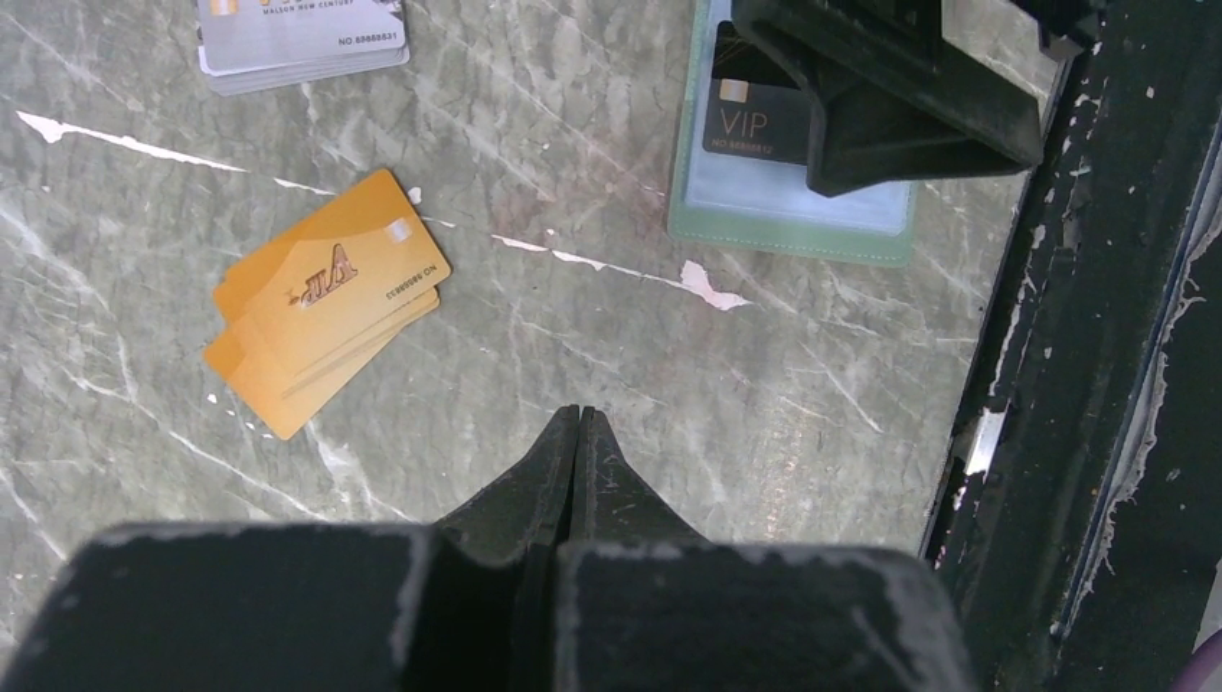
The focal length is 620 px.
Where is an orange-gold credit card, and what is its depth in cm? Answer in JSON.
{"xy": [324, 284], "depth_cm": 26.9}
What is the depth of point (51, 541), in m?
0.28
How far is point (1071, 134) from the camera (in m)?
0.27
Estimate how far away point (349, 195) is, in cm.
26.7
